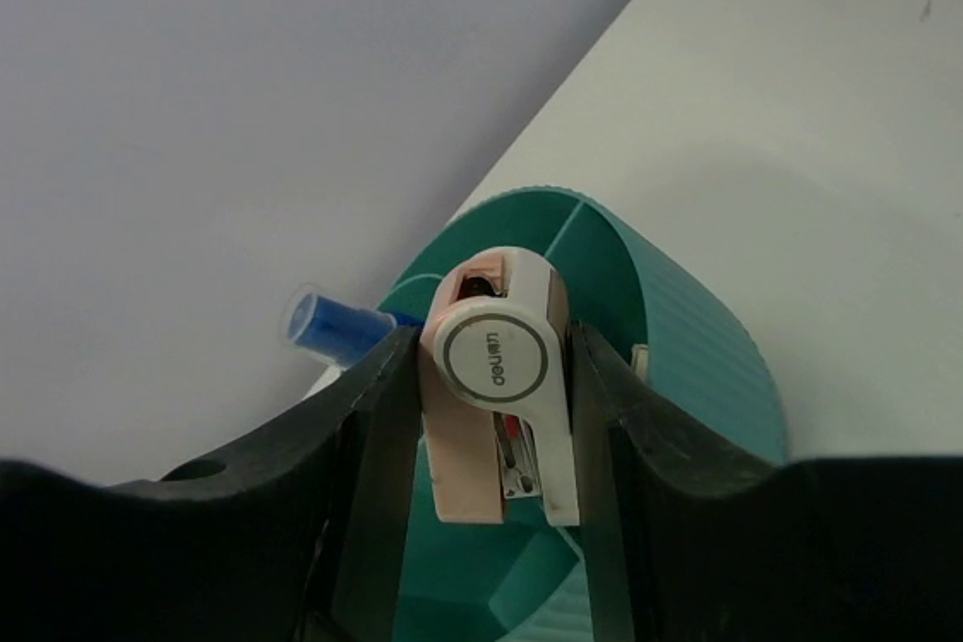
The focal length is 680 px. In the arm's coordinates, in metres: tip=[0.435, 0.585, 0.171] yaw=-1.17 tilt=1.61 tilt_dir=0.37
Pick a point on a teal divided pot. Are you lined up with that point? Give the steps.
Teal divided pot: at (485, 589)
Where the gripper would land if lowered straight down: (496, 338)
Offset right in the image ~ -0.092 m
Offset up in the image ~ -0.015 m
Image right, in the arm's axes = (cos(yaw), sin(yaw)) = (cos(-1.17), sin(-1.17)) = (0.390, -0.921)
Image up, in the arm's axes = (-sin(yaw), cos(yaw)) = (0.921, 0.390)
Move = offset right * image right + offset up * image up = -0.092 * (0.390, -0.921) + (-0.015) * (0.921, 0.390) = (-0.050, 0.079) m
New position = tip + move = (0.435, 0.585) + (-0.050, 0.079) = (0.385, 0.664) m
Length of the move = sqrt((-0.050)**2 + 0.079**2) = 0.093 m
Lined up (within 0.02 m)? 0.093 >= 0.02, so no
